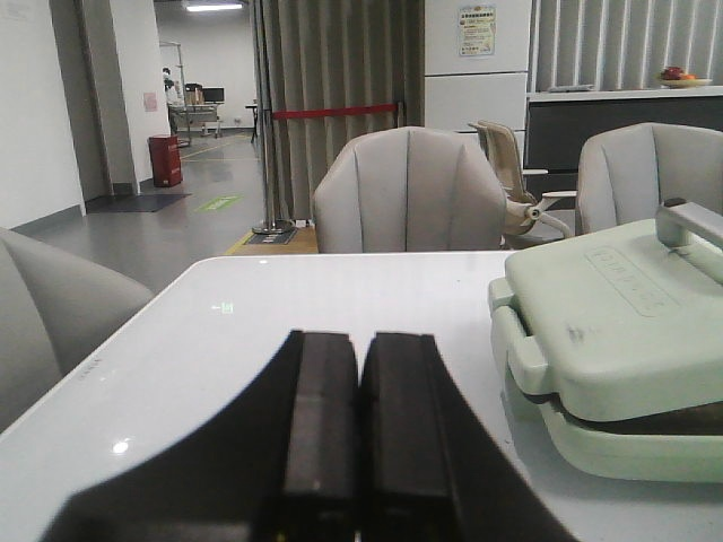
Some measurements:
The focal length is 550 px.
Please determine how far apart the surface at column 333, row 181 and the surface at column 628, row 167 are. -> About 0.728 metres
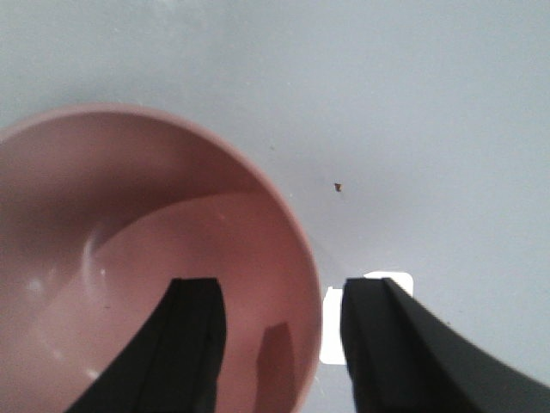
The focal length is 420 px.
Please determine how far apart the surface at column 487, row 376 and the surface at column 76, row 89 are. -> About 0.196 metres
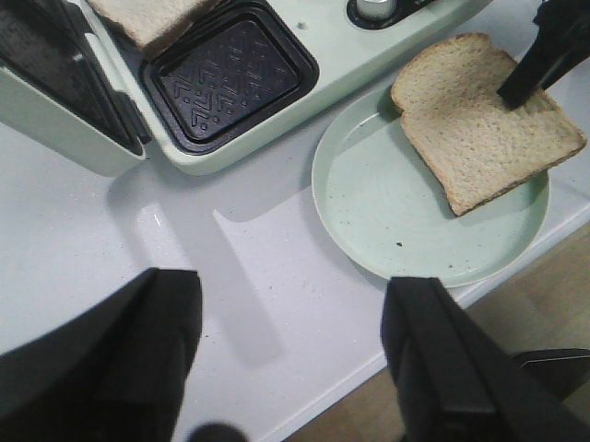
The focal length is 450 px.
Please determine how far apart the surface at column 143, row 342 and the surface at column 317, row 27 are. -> About 0.363 metres
